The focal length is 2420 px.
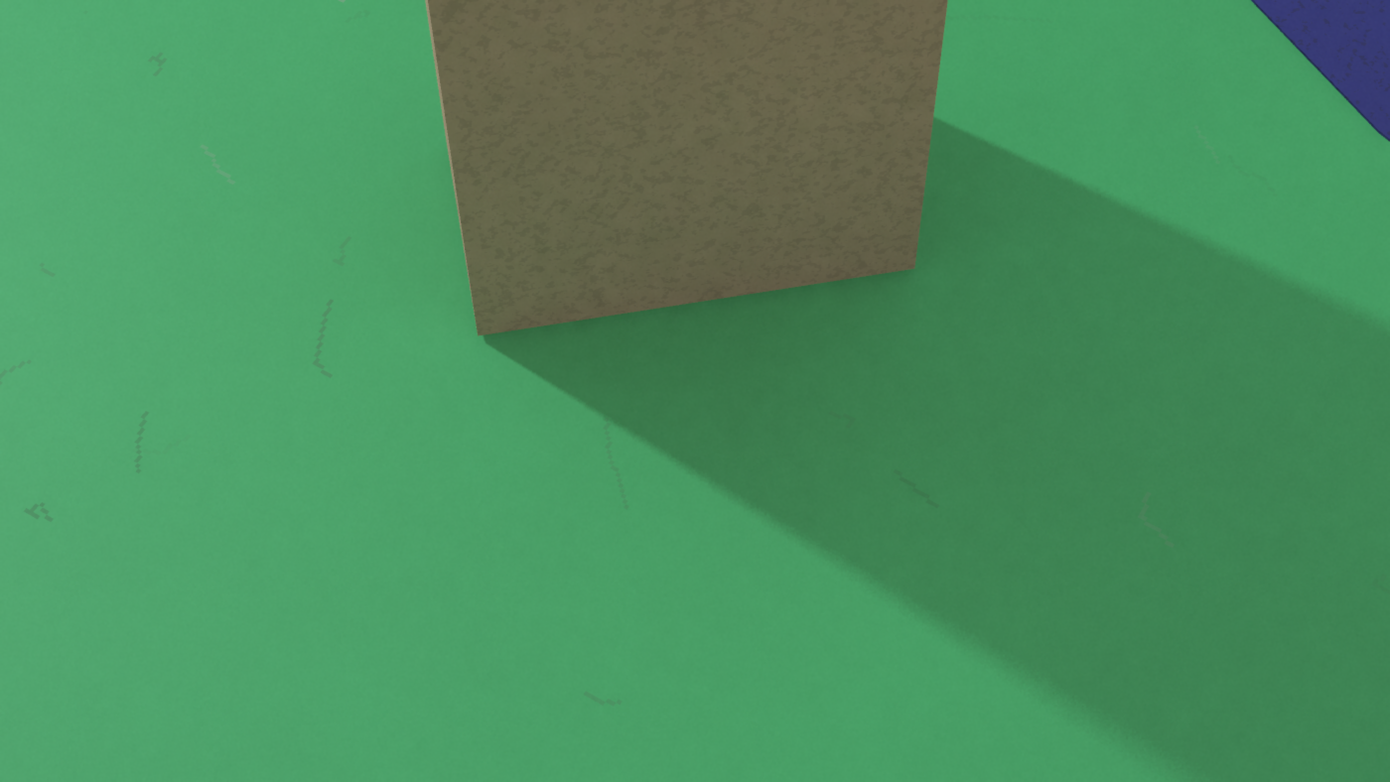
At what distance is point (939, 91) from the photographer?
42.9 centimetres

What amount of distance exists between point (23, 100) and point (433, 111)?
73 mm

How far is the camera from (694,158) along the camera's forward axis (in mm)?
371

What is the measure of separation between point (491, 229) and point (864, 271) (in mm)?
67

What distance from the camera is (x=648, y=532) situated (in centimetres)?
38.2

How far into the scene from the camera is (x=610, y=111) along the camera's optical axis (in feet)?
1.18

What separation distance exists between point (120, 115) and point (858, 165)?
13.6 cm

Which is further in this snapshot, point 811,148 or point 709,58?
point 811,148

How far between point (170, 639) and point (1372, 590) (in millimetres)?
186

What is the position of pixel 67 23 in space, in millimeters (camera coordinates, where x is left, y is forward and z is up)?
(114, 439, 67)

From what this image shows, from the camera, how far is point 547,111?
0.35 metres

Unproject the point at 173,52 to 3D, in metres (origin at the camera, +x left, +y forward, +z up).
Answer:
(0.094, 0.435, 0.061)

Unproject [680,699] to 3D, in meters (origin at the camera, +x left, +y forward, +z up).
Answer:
(0.002, 0.367, -0.047)

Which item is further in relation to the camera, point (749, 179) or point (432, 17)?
point (749, 179)

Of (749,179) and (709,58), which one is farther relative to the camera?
(749,179)

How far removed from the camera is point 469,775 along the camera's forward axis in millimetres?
361

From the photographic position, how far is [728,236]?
15.37 inches

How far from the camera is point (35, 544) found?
0.38m

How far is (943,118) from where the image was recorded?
426mm

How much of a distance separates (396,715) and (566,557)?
37 millimetres

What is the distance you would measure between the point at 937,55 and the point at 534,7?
64mm
